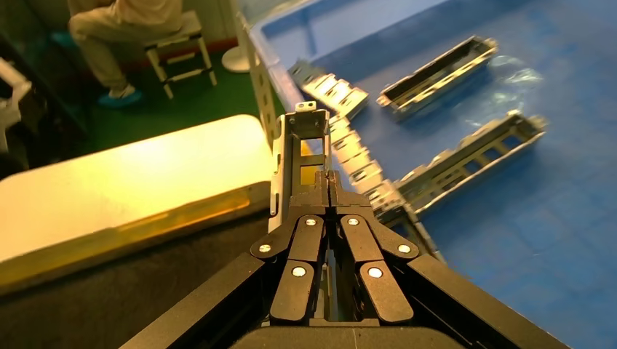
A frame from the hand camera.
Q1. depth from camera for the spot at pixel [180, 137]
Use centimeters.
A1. 72.4 cm

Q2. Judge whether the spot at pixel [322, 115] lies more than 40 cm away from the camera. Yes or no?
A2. no

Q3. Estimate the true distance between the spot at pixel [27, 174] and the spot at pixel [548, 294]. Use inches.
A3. 35.2 in

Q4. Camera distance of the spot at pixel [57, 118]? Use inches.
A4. 66.6 in

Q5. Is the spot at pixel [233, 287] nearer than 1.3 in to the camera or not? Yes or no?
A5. no

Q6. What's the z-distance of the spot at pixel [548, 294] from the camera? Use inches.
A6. 8.2 in

